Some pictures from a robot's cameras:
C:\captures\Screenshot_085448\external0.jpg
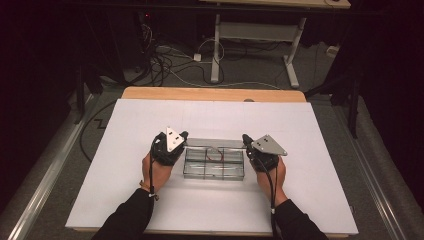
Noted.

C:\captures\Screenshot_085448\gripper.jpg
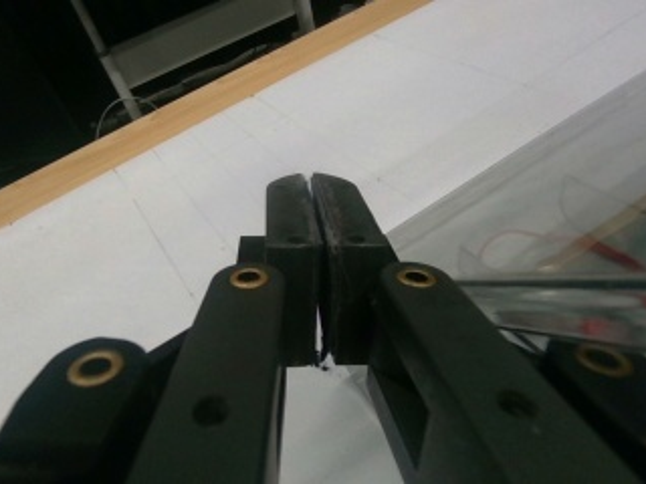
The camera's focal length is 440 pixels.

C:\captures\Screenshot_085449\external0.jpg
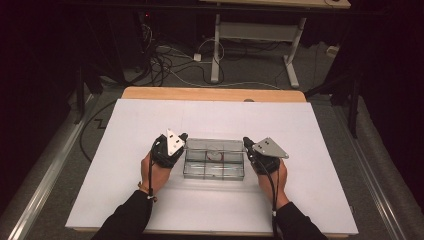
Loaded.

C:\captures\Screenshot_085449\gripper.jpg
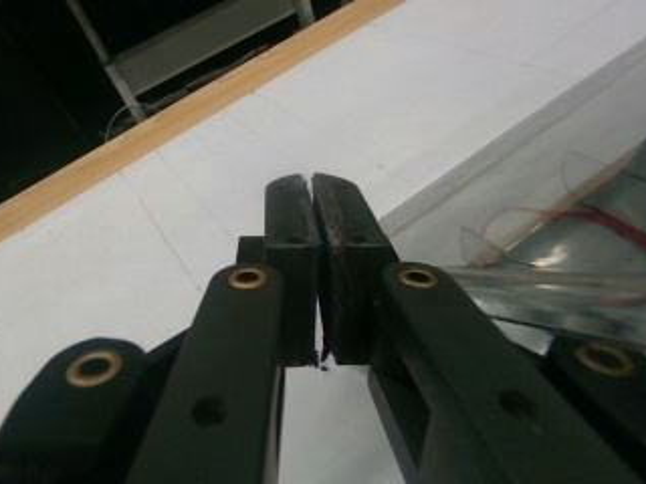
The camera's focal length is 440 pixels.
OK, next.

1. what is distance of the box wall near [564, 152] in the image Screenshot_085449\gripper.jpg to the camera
approximately 19.1 centimeters
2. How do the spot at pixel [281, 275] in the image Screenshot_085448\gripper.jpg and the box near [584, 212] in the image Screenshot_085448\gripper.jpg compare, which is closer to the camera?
the spot at pixel [281, 275] in the image Screenshot_085448\gripper.jpg
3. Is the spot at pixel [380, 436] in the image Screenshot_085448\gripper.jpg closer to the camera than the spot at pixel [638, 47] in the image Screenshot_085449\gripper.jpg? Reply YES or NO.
YES
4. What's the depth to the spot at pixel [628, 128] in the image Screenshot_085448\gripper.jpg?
approximately 24.3 centimeters
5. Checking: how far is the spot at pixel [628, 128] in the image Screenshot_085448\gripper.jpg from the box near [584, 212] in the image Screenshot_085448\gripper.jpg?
approximately 7.1 centimeters
